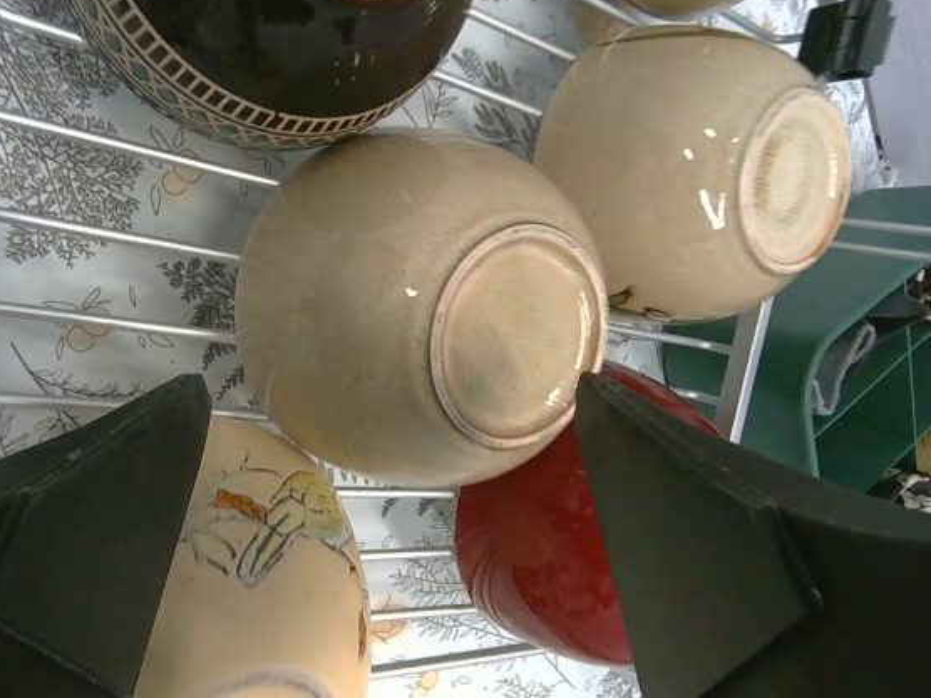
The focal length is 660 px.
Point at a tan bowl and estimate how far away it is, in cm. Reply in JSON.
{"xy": [422, 308], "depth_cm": 15.7}
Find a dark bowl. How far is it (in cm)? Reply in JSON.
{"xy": [278, 20], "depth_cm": 13.5}
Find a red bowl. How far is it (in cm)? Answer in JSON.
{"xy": [531, 554], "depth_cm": 22.1}
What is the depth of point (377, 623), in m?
0.29
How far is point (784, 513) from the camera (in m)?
0.07
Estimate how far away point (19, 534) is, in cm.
7.6
